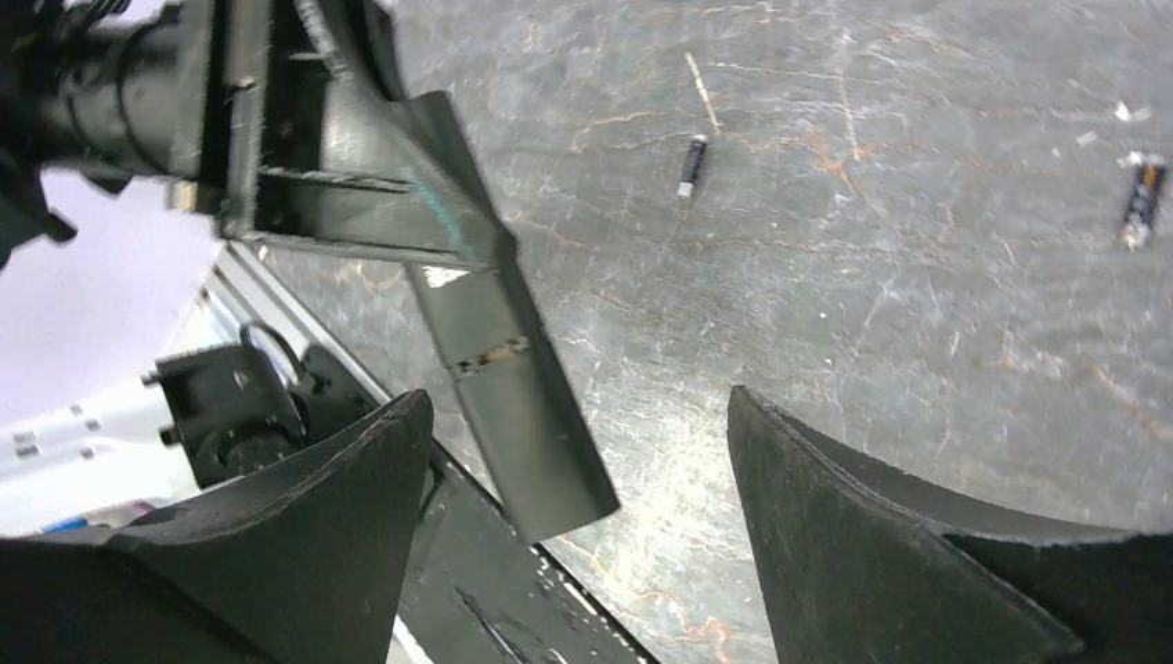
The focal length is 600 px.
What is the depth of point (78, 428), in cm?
34.0
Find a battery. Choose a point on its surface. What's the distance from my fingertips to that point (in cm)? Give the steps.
Where the fingertips would meet: pixel (578, 402), depth: about 14.9 cm
Battery: pixel (697, 144), depth: about 38.5 cm
Ahead = object depth - fingertip depth = 38.5 - 14.9 = 23.6 cm
Right of the fingertips: about 7.5 cm
Down from the fingertips: about -13.9 cm
Total distance = sqrt(ahead^2 + right^2 + down^2) = sqrt(23.6^2 + 7.5^2 + (-13.9)^2) = 28.4 cm
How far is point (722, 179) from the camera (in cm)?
38.0
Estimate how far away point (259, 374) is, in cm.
40.2
